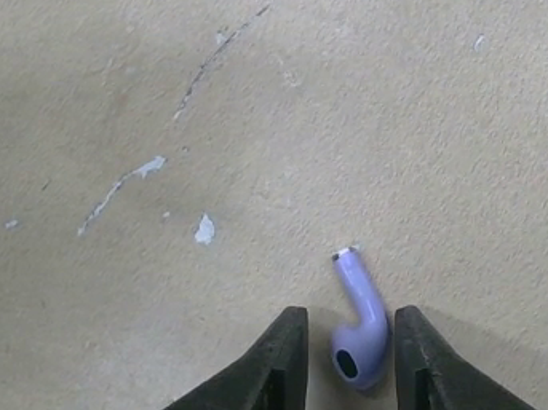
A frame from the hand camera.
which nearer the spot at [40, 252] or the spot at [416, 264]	The spot at [416, 264]
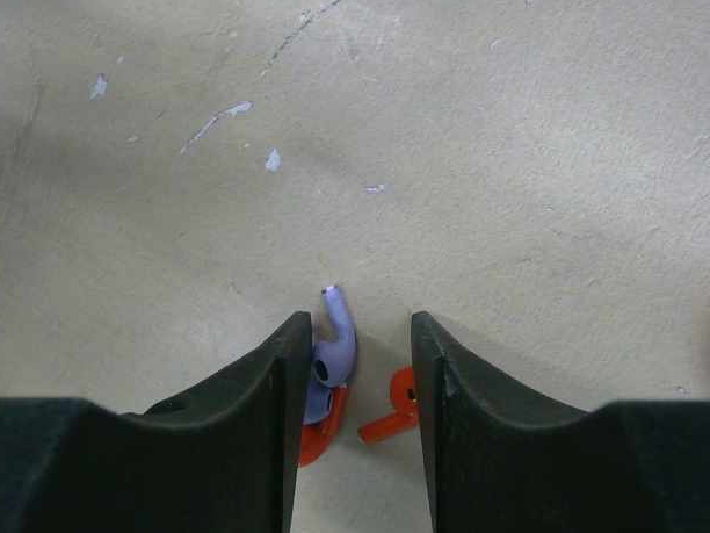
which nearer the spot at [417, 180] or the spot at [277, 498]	The spot at [277, 498]
